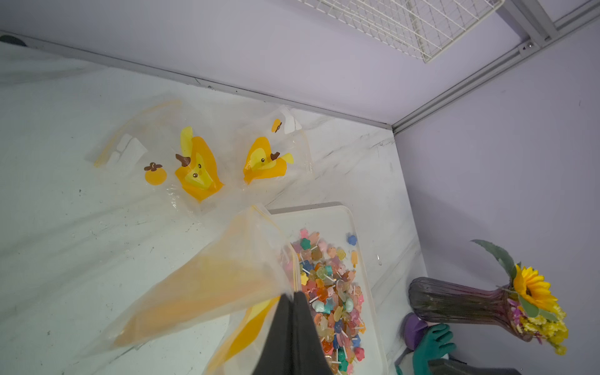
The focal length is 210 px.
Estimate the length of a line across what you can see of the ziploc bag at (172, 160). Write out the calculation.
Physical size: about 18.9 cm
Edge pixels: (127, 122), (212, 194)
Apparent size = sqrt((212 - 127)^2 + (194 - 122)^2) = 111 px
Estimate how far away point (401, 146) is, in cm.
79.9
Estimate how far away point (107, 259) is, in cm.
31.0
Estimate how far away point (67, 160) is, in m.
0.32
